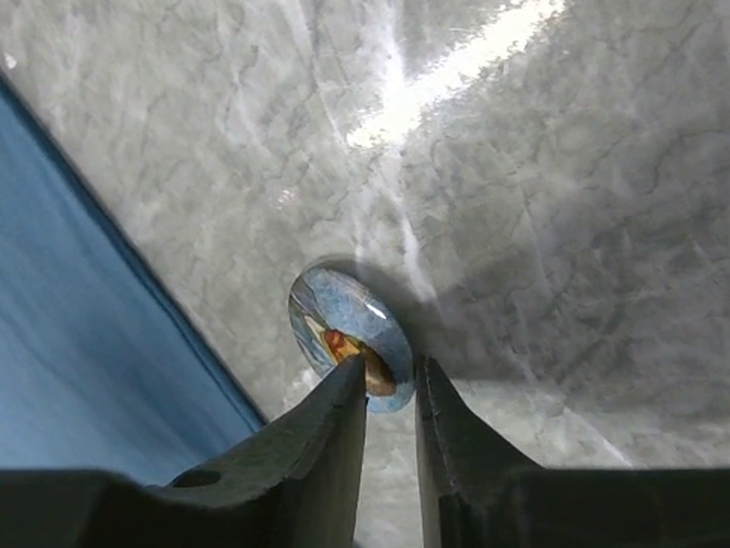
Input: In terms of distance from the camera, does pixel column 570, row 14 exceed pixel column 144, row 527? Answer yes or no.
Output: yes
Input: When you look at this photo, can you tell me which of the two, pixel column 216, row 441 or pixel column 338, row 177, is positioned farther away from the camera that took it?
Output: Farther: pixel column 216, row 441
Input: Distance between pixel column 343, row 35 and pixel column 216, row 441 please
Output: They're about 17.5 centimeters apart.
